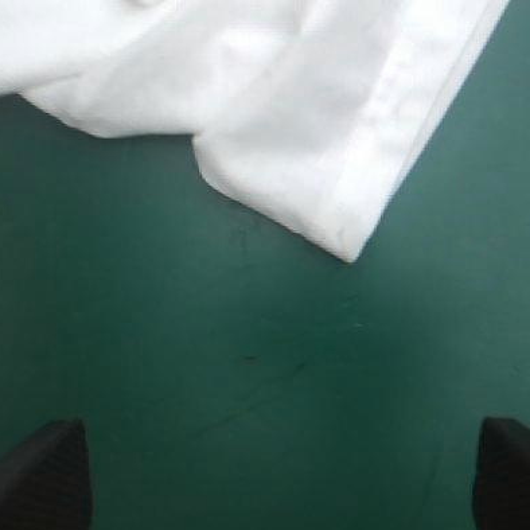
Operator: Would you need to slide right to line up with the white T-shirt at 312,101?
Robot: Yes.
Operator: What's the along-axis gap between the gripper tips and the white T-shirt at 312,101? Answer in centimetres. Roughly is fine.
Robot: About 14 centimetres along the axis.
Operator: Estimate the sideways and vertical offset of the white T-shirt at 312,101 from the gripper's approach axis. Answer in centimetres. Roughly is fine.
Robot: Move the gripper 1 centimetre right and 5 centimetres up.
